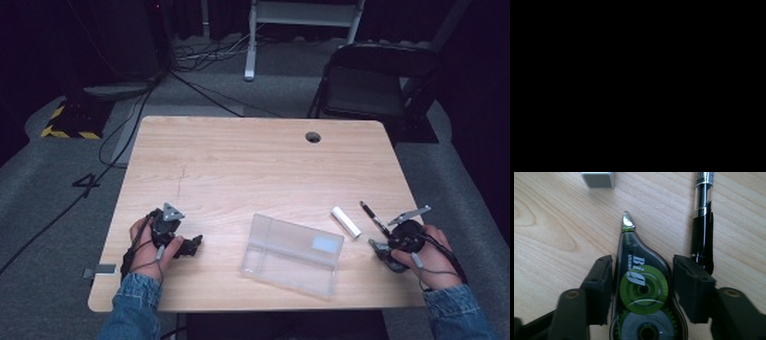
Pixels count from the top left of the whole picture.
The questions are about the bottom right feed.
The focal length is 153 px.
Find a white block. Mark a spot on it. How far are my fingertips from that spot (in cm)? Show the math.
Where the fingertips would meet: at (641, 264), depth ≈ 11.2 cm
White block: at (598, 180), depth ≈ 10.2 cm
Ahead = object depth - fingertip depth = 10.2 - 11.2 = -1.0 cm
Right of the fingertips ≈ -3.0 cm
Down from the fingertips ≈ -5.8 cm
Total distance = √(ahead² + right² + down²) = √((-1.0)² + (-3.0)² + (-5.8)²) = 6.6 cm
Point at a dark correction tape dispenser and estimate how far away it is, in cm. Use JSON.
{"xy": [641, 287], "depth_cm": 8.2}
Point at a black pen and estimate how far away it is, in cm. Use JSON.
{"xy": [701, 217], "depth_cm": 10.7}
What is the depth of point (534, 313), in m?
0.11
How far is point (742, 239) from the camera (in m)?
0.11
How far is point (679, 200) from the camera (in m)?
0.12
